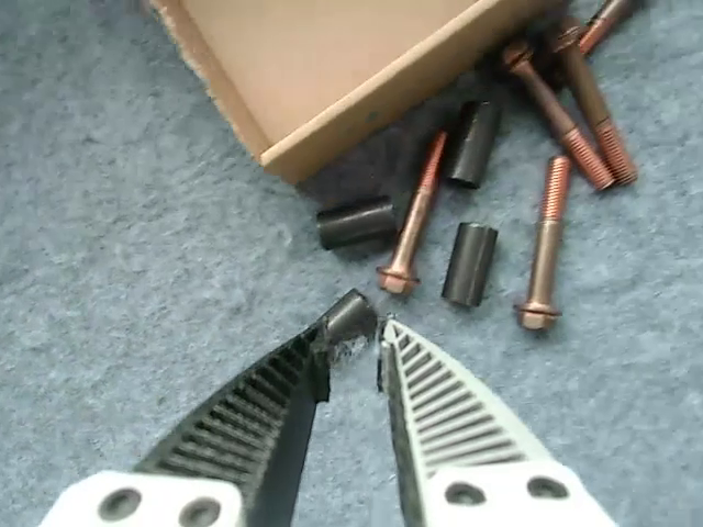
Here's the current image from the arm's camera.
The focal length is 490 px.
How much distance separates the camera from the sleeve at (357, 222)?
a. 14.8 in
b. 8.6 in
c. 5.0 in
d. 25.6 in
b.
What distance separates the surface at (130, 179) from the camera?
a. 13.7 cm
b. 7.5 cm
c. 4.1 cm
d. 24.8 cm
d.
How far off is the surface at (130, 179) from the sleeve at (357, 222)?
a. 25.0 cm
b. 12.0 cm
b.
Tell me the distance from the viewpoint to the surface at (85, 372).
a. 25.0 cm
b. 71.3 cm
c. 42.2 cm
a.
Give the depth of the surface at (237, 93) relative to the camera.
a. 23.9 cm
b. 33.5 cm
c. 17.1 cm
a.
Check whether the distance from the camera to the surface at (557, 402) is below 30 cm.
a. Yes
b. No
a.
